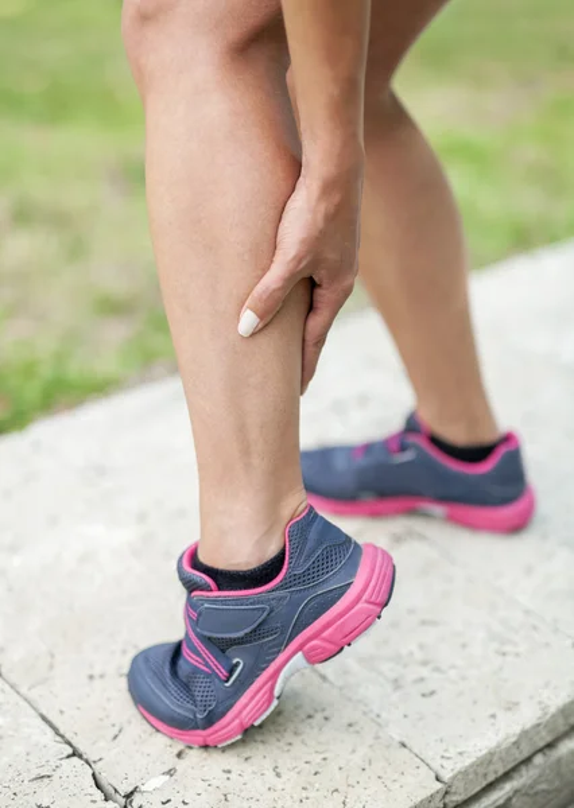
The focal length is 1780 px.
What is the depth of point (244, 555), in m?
1.263
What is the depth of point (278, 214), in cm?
121.5
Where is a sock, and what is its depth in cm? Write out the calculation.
Pixel: (243, 574)
Edges: (194, 568), (282, 568)
Apparent size = 282 − 194 = 88 px
Physical size ≈ 6.2 cm
Depth = focal length × physical size ÷ apparent size = 1780 × 6.2 ÷ 88 = 125.4 cm
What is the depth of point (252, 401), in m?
1.230
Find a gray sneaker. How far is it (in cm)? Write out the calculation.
Pixel: (260, 634)
Edges: (147, 718), (379, 548)
Apparent size = √((379 − 147)² + (718 − 548)²) = 288 px
Physical size ≈ 20.6 cm
Depth = focal length × physical size ÷ apparent size = 1780 × 20.6 ÷ 288 = 127.3 cm
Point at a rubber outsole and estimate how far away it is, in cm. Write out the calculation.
Pixel: (302, 652)
Edges: (186, 744), (394, 571)
Apparent size = √((394 − 186)² + (744 − 571)²) = 271 px
Physical size ≈ 19.3 cm
Depth = focal length × physical size ÷ apparent size = 1780 × 19.3 ÷ 271 = 126.8 cm
